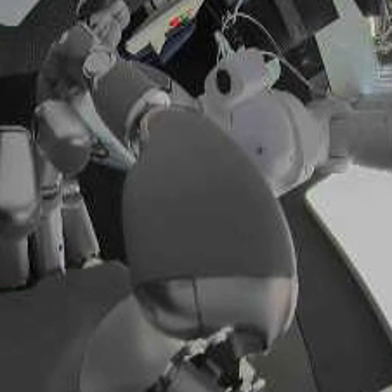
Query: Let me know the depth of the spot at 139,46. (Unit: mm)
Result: 1605 millimetres
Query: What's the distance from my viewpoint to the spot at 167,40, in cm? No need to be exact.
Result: 176 centimetres
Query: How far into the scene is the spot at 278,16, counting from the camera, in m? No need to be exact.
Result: 1.10 metres
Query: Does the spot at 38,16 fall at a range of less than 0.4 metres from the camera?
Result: Yes
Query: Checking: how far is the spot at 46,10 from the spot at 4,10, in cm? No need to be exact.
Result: 9 centimetres
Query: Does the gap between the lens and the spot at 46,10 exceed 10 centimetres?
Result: Yes
